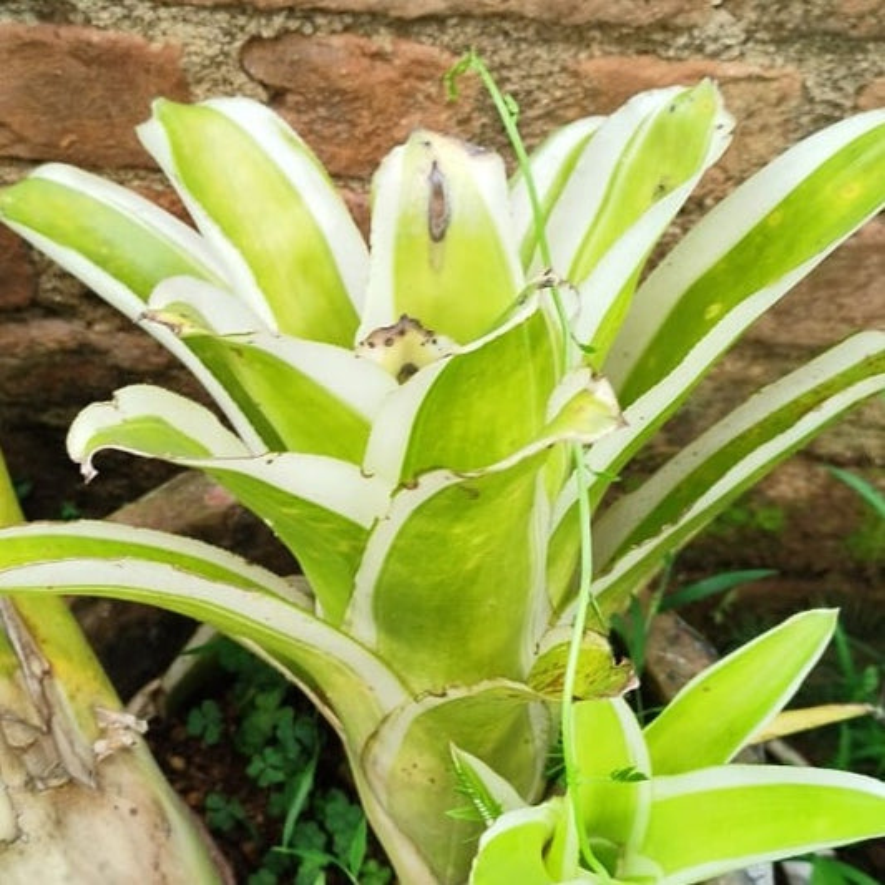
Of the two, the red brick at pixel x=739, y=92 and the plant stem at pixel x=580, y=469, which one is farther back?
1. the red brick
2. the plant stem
1.
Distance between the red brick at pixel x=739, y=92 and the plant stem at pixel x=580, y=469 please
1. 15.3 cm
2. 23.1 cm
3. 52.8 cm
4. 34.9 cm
3.
